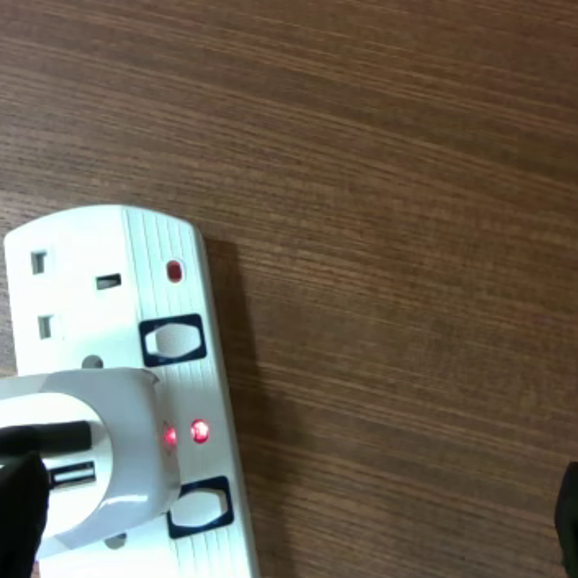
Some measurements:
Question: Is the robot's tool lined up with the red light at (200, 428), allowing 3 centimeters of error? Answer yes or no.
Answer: no

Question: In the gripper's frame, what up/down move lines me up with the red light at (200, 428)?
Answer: down 4.1 centimeters

